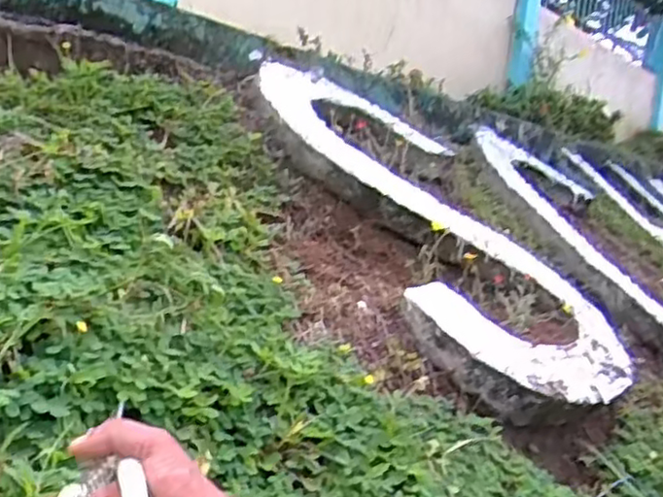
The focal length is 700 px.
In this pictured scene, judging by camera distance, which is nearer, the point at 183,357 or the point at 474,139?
the point at 183,357

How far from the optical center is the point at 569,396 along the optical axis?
1494 mm

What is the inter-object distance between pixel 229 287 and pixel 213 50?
880 millimetres

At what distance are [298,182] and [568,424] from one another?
0.829 metres

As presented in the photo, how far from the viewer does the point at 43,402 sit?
84.8cm

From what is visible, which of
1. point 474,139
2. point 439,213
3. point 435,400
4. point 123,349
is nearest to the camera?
point 123,349

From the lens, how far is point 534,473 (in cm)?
138.9

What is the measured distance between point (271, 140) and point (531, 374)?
2.541 feet

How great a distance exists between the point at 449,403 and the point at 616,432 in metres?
0.760

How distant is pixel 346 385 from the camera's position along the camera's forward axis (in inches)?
46.54

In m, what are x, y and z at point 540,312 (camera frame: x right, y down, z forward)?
(0.539, 0.164, 1.810)

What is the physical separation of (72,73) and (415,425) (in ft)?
3.290

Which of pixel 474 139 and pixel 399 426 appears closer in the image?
pixel 399 426

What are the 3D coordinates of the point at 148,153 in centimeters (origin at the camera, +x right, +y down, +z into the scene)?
(-36.0, -18.6, 138.2)

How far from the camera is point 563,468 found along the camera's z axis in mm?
1562

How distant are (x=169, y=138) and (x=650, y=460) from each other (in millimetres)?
1447

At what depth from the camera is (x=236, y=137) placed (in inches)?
62.24

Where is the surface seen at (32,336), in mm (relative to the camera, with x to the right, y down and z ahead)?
(-391, 115, 920)

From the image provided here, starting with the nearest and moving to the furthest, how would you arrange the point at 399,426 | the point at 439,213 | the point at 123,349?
the point at 123,349 → the point at 399,426 → the point at 439,213

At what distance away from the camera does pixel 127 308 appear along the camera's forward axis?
1034mm

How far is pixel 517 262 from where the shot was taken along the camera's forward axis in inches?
71.98

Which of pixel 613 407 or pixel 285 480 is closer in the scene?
pixel 285 480

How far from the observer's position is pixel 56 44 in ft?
4.806
